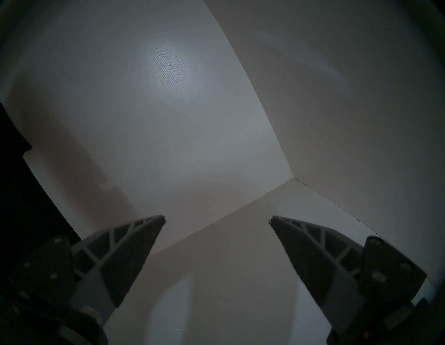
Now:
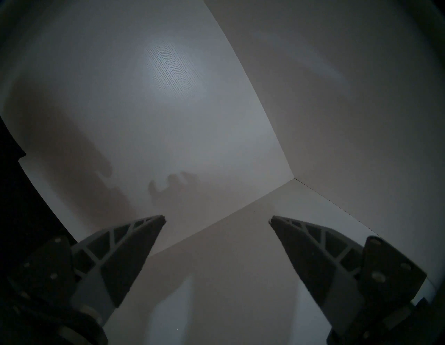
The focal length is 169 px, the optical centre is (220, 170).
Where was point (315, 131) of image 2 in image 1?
[315, 131]
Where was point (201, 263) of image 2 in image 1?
[201, 262]
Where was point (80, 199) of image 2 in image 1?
[80, 198]
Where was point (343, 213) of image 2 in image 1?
[343, 213]
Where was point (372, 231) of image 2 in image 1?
[372, 231]
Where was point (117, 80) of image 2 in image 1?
[117, 79]
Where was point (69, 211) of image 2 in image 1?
[69, 211]
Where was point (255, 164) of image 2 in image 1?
[255, 163]
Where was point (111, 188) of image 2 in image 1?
[111, 187]
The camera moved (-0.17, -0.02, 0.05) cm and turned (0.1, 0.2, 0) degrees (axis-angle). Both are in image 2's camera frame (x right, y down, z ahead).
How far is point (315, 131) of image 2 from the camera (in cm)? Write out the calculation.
In image 1: (315, 131)
Lens distortion: too large to triangulate
Depth by eye ≈ 27.9 cm
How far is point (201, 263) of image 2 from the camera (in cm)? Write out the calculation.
In image 1: (201, 262)
Lens distortion: small
Without the rotation = (201, 262) rotated by (-0.1, -0.2, 0) degrees = (200, 262)
Disparity in x = 200 − 201 = -1 px, too small to triangulate
Depth by eye ≈ 40.7 cm
